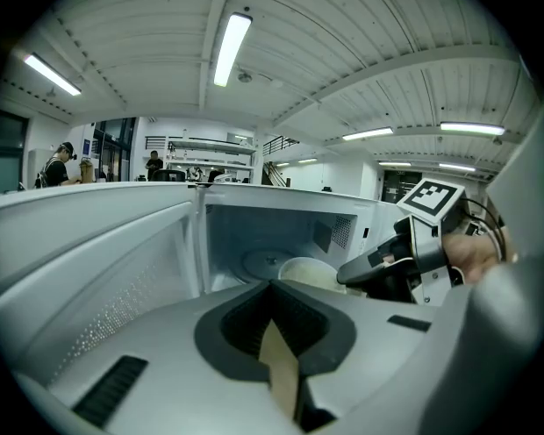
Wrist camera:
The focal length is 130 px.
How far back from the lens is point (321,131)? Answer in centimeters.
It's 344 cm away.

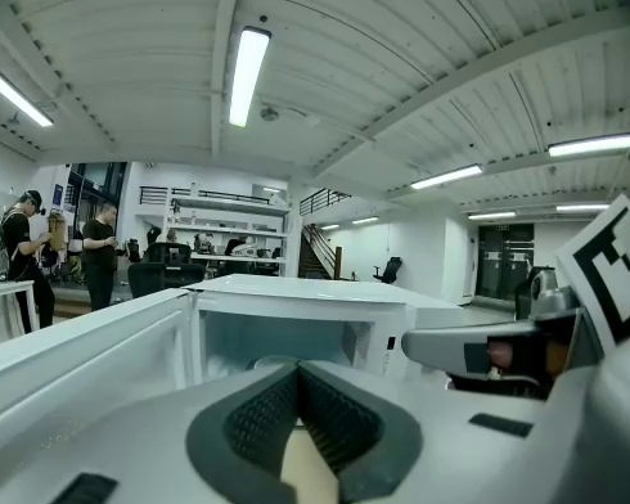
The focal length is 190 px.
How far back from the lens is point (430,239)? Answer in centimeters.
It's 463 cm away.

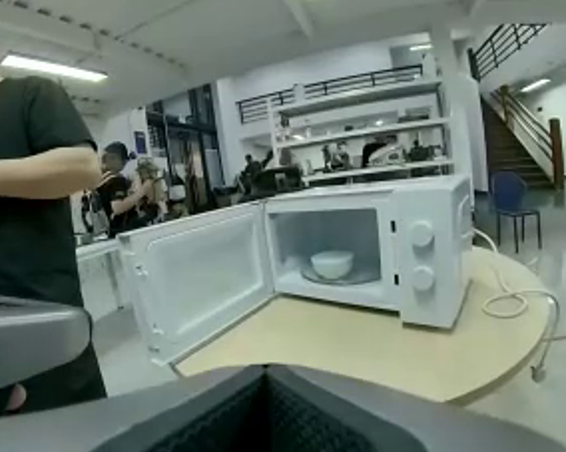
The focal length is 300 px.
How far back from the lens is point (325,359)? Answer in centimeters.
It's 49 cm away.

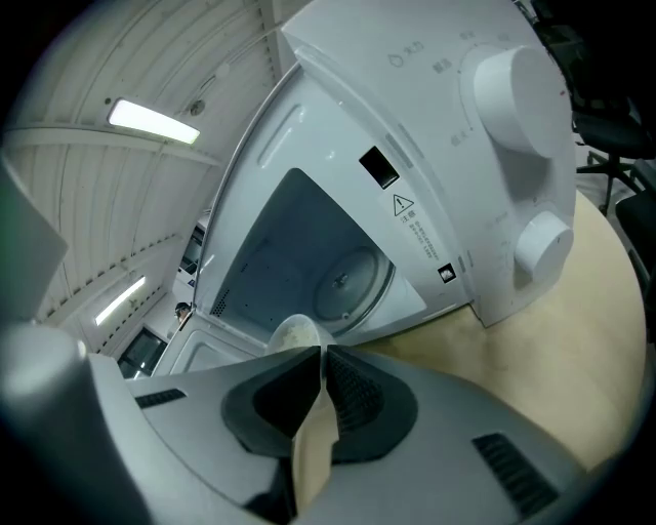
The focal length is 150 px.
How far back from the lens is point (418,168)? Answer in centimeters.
It's 6 cm away.

